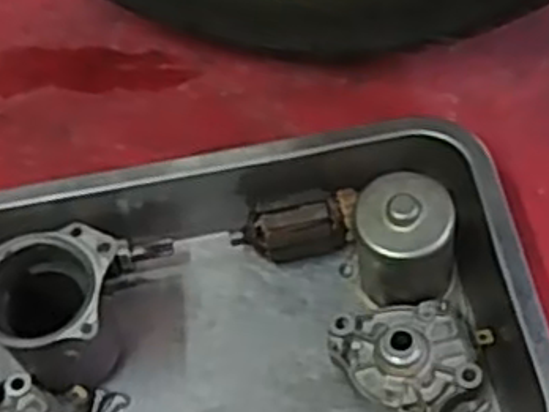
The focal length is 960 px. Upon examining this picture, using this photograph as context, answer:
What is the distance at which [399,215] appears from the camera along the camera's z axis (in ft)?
1.492

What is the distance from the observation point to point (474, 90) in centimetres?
58.4

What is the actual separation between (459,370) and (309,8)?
0.715ft

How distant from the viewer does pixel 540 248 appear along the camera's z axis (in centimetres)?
52.2

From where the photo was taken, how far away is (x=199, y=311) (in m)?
0.523

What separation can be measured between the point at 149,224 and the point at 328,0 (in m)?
0.159

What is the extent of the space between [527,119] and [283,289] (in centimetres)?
18.3

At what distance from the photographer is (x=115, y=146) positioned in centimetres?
58.4

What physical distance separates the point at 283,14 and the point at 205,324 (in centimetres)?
17.7

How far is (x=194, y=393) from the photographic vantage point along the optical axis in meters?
0.498

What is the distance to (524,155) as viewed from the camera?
0.554 meters

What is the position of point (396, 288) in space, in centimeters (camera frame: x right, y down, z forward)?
(6.2, 4.1, 48.0)

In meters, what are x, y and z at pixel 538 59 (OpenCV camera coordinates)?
(0.166, -0.093, 0.591)

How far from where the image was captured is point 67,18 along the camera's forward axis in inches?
25.08

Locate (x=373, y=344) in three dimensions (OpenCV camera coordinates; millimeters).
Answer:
(50, 70, 479)

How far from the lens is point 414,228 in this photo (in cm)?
45.3
